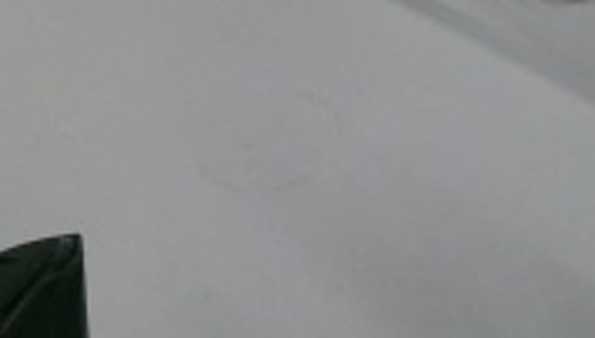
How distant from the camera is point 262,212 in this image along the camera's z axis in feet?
0.585

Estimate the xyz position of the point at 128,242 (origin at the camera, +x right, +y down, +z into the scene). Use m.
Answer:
(-0.041, 0.018, 0.178)

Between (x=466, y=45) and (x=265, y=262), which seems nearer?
(x=265, y=262)

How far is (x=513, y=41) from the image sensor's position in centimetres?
20.9

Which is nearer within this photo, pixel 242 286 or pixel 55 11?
pixel 242 286

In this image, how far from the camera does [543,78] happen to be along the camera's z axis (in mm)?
197

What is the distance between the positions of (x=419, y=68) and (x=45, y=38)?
0.125 meters

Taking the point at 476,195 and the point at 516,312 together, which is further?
the point at 476,195

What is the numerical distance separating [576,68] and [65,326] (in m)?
0.160

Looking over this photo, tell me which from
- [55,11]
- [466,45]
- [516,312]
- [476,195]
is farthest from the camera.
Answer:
[55,11]

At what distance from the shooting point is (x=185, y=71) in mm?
221

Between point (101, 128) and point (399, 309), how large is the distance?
0.340 feet

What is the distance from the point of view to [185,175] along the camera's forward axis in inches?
7.53

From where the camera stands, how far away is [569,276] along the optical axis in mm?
154

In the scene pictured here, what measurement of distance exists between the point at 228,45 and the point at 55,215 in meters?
0.076

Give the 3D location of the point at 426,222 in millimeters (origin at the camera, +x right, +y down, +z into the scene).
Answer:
(30, 13, 169)

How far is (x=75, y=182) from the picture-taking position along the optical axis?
0.641 feet

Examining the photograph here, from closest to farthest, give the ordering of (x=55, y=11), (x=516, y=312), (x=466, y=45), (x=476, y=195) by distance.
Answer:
(x=516, y=312) → (x=476, y=195) → (x=466, y=45) → (x=55, y=11)

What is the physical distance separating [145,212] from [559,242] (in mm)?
100

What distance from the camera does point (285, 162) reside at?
0.189 metres

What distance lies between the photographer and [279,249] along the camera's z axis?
0.170 m

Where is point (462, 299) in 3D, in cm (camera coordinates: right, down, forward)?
(3.5, 2.8, 15.4)

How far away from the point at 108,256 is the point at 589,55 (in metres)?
0.139
